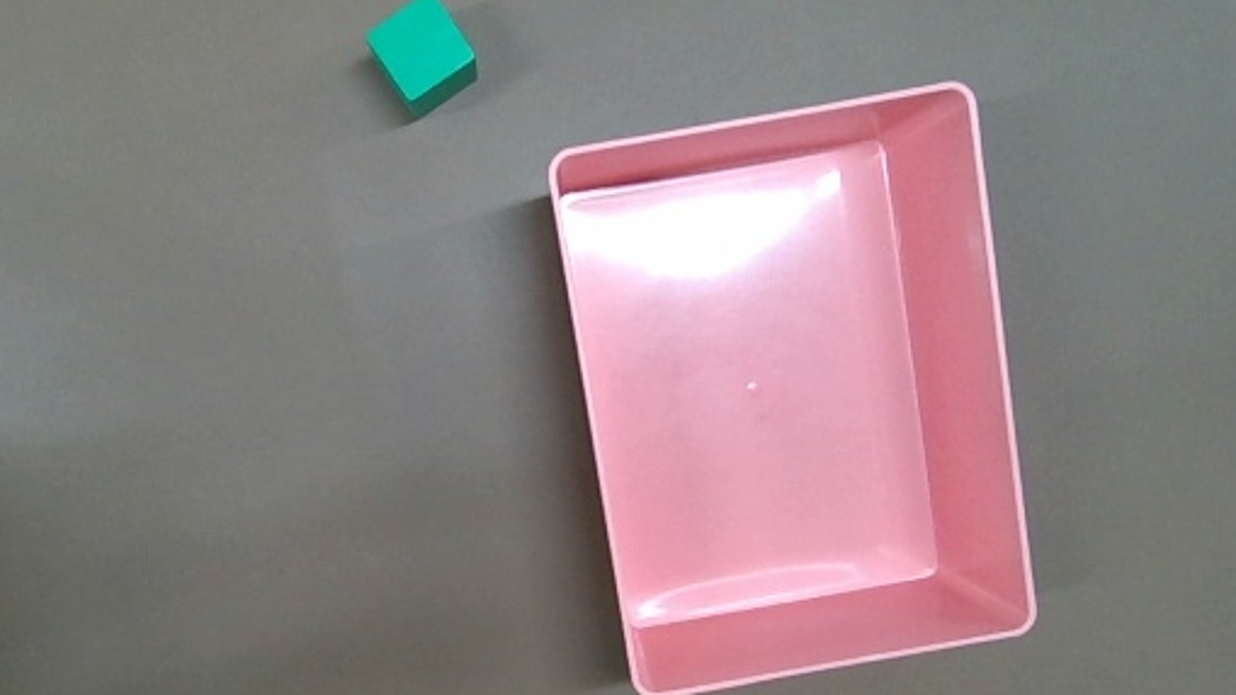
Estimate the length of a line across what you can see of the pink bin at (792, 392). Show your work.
Physical span ≈ 25.3 cm
Edge pixels: (591, 427), (1005, 357)
Apparent span = √((1005 − 591)² + (427 − 357)²) = 420 px
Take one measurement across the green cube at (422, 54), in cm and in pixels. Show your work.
Physical span ≈ 5.2 cm
Edge pixels: (388, 78), (460, 29)
Apparent span = √((460 − 388)² + (78 − 29)²) = 87 px
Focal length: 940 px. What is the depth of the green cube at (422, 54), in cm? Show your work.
Depth = focal length × physical span / apparent span = 940 × 5.2 / 87 = 56.2 cm
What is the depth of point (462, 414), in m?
0.631
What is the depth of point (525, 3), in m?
0.600
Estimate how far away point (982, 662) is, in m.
0.655
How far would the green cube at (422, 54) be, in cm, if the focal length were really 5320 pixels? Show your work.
Depth = focal length × physical span / apparent span = 5320 × 5.2 / 87 = 318.0 cm
